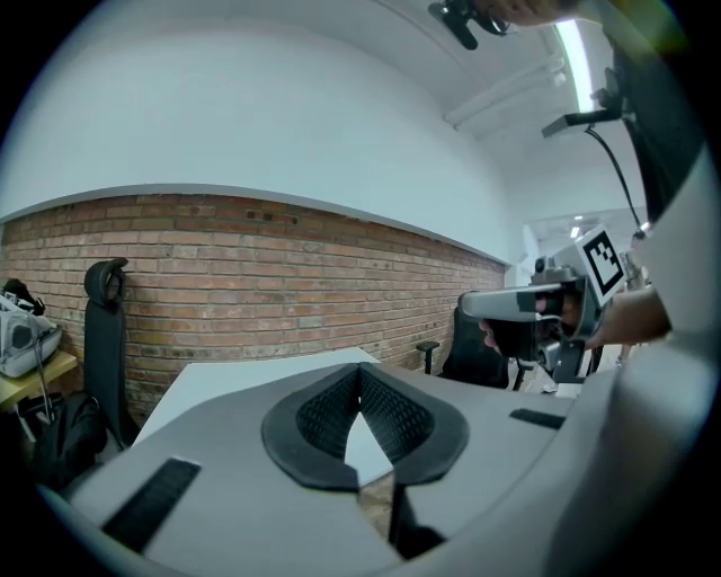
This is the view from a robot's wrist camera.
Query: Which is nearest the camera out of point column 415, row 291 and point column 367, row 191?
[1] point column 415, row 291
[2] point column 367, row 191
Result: 2
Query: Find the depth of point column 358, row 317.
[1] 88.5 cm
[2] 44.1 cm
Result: 1
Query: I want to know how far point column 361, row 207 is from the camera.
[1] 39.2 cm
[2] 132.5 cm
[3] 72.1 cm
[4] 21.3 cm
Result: 3
